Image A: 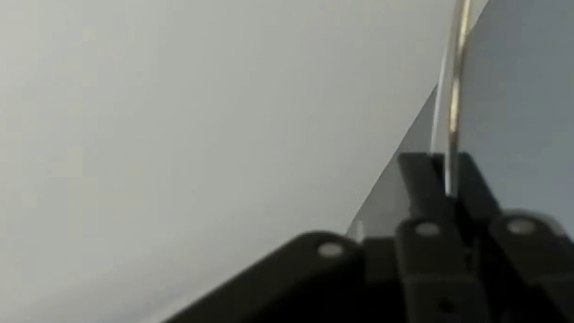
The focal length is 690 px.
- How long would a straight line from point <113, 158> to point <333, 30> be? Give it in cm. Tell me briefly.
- Just about 19.7 cm.
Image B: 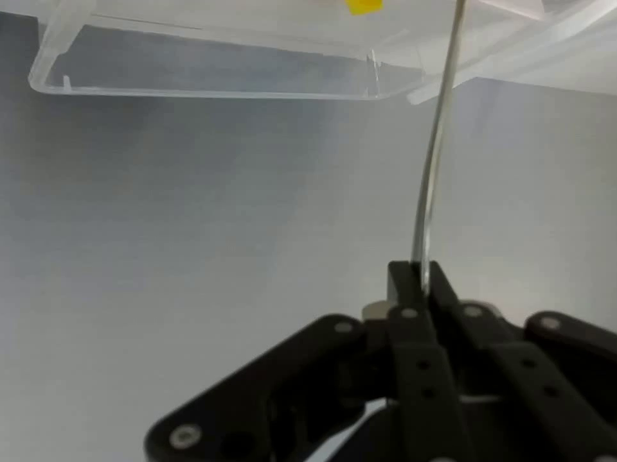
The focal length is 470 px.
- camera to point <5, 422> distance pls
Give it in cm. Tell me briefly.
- Point <5, 422> sits about 40.1 cm away.
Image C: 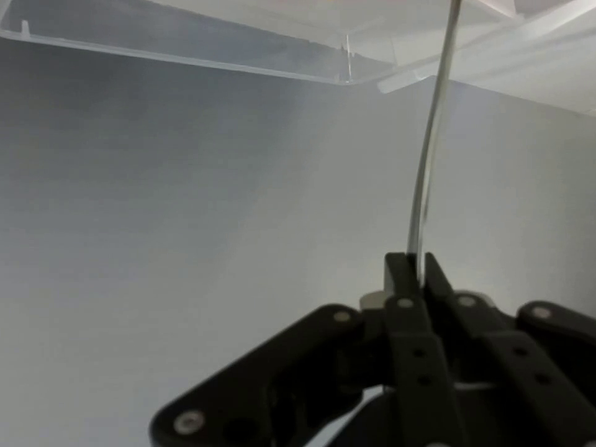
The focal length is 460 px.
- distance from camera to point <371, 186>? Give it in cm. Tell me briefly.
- Depth: 72.8 cm.
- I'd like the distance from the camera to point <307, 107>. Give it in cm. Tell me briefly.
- 63.5 cm, roughly.
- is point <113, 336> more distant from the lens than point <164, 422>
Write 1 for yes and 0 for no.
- 1
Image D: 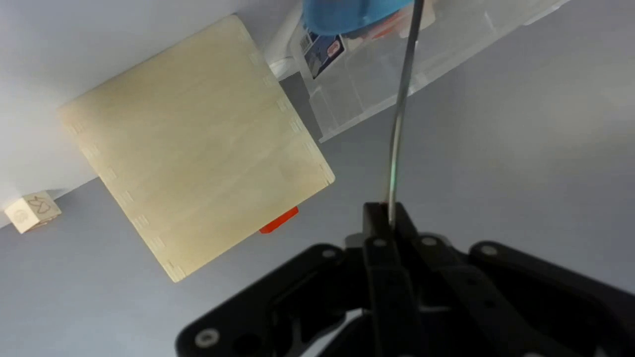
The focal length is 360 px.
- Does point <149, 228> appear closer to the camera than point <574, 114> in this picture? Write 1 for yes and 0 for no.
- 1
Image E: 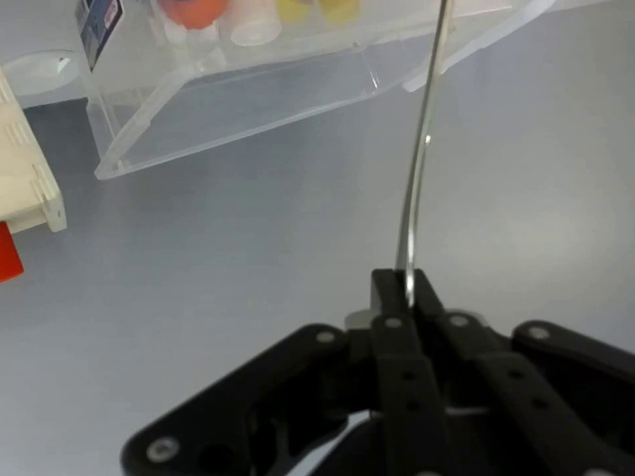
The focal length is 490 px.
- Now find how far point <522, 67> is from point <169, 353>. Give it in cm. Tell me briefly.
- Somewhere around 90.5 cm.
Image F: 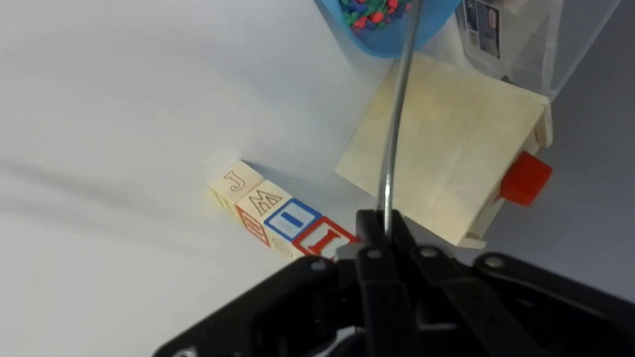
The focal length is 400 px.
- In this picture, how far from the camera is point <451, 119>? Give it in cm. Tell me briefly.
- I'd say 35.8 cm.
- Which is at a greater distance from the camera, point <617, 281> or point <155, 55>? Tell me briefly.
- Point <617, 281>.
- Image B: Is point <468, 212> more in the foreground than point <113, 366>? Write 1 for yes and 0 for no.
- 0
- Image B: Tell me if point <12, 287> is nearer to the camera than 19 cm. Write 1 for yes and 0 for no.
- 0
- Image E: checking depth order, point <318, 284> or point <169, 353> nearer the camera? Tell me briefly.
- Pretty sure it's point <169, 353>.
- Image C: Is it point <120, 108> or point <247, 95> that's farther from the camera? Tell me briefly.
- The farther one is point <247, 95>.
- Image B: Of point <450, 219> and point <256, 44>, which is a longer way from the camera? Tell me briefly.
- I think point <450, 219>.
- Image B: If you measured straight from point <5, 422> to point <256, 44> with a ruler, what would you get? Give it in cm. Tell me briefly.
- 41.7 cm or so.
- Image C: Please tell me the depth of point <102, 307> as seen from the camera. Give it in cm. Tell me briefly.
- Approximately 45.3 cm.
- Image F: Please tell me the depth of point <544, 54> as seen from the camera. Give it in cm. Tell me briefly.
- Around 38.4 cm.
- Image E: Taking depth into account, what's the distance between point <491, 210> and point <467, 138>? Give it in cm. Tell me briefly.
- Around 13.8 cm, point to point.
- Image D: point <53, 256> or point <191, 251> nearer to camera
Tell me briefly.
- The closer one is point <191, 251>.
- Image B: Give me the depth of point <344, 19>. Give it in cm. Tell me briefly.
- Roughly 48.4 cm.
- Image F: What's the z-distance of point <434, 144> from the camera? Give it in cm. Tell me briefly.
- 36.4 cm from the camera.
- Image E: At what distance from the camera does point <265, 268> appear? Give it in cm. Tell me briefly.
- About 59.0 cm from the camera.
